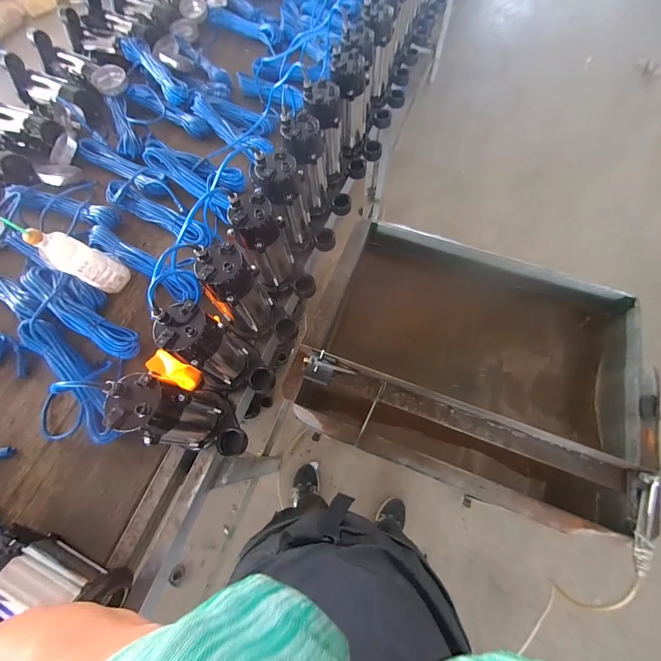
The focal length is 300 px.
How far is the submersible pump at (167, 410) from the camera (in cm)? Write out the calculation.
Endpoints: (104, 396), (248, 439)
Real size ≈ 26.5 cm
Apparent size = √((248 − 104)² + (439 − 396)²) = 150 px
Depth = focal length × real size / apparent size = 300 × 26.5 / 150 = 53.0 cm
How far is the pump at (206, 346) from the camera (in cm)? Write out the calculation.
Endpoints: (155, 310), (274, 382)
Real size ≈ 26.2 cm
Apparent size = √((274 − 155)² + (382 − 310)²) = 139 px
Depth = focal length × real size / apparent size = 300 × 26.2 / 139 = 56.5 cm
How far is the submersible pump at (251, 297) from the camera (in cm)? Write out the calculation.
Endpoints: (213, 244), (287, 341)
Real size ≈ 24.8 cm
Apparent size = √((287 − 213)² + (341 − 244)²) = 122 px
Depth = focal length × real size / apparent size = 300 × 24.8 / 122 = 61.0 cm
